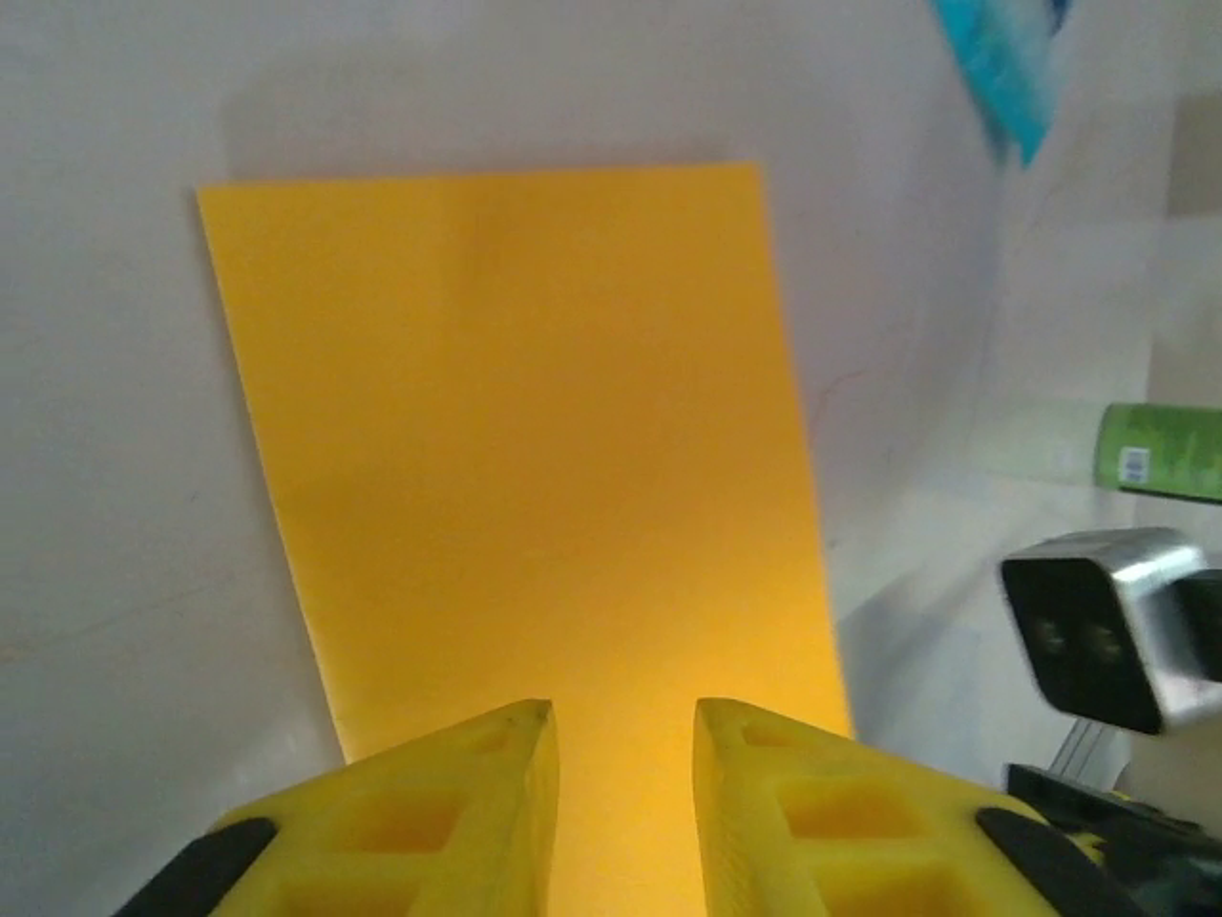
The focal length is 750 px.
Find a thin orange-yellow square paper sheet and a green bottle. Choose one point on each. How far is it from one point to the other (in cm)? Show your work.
Thin orange-yellow square paper sheet: pixel (520, 381), depth: about 11.7 cm
Green bottle: pixel (1159, 449), depth: about 38.5 cm
Offset in the image plane: about 29.8 cm
Depth offset = 38.5 - 11.7 = 26.8 cm
Straight-line distance = sqrt(offset in the image plane^2 + depth offset^2) = sqrt(29.8^2 + 26.8^2) = 40.1 cm
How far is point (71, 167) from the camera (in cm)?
7.4
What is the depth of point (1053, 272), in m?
0.308
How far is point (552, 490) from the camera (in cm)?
12.5
